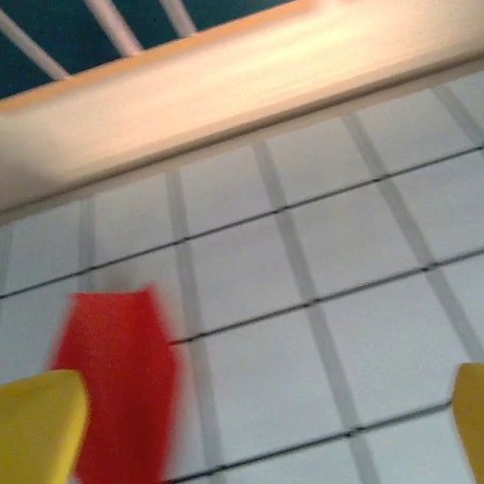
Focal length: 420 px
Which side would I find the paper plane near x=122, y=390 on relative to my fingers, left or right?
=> left
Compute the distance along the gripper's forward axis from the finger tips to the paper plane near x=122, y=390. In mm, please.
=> ~164 mm
